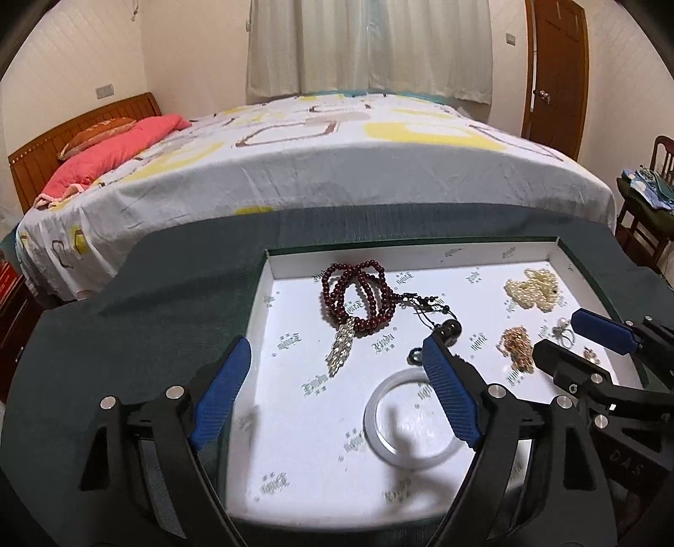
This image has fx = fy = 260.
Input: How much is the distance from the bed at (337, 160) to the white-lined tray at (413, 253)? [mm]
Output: 215 mm.
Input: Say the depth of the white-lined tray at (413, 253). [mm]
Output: 232 mm.
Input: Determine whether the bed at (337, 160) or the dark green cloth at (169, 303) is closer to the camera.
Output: The dark green cloth.
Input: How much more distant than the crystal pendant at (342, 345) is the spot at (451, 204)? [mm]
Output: 174 mm.
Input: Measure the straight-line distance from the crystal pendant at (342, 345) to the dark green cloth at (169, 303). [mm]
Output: 192 mm.
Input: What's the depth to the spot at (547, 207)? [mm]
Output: 367 mm.
